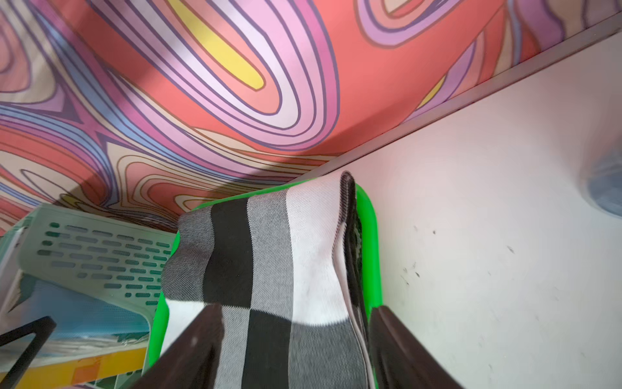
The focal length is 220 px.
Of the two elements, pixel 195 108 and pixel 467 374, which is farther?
pixel 195 108

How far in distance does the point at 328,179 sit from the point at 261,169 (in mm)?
235

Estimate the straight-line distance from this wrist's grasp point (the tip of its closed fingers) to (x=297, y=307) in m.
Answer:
0.14

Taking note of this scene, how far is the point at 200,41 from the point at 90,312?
39.0 centimetres

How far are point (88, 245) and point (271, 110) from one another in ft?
1.15

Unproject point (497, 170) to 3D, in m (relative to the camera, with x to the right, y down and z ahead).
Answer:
(0.246, -0.028, 0.272)

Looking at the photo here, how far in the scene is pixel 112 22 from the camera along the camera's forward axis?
22.2 centimetres

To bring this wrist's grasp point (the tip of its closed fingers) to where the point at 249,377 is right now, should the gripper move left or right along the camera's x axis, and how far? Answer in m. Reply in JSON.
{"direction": "left", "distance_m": 0.059}

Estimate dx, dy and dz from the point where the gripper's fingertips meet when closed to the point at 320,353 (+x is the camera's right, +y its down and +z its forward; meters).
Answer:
(0.016, 0.078, 0.094)

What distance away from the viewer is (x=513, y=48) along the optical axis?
0.975ft

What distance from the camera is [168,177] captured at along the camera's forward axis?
419 millimetres

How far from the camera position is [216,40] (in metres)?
0.25

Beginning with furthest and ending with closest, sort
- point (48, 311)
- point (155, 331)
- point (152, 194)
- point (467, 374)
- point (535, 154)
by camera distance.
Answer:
point (152, 194) → point (155, 331) → point (48, 311) → point (535, 154) → point (467, 374)

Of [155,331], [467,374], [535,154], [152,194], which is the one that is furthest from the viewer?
[152,194]

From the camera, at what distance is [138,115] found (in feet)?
1.01

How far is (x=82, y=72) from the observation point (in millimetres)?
255

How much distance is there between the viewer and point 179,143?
357 mm

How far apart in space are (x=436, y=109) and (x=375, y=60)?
0.459 ft

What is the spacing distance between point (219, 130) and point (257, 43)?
14.2cm

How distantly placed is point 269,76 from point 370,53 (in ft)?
0.44

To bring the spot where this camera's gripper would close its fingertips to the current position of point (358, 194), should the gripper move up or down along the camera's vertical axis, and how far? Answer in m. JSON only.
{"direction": "up", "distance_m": 0.051}

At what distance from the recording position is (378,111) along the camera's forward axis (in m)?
0.35

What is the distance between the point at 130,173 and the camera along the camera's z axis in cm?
39.8

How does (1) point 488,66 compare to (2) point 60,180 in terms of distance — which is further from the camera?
(2) point 60,180

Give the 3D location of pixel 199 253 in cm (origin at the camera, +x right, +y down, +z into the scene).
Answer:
(-15.6, 8.5, 33.5)

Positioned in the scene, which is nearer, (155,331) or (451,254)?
(451,254)

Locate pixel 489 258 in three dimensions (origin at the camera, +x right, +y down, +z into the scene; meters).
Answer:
(0.216, 0.068, 0.248)
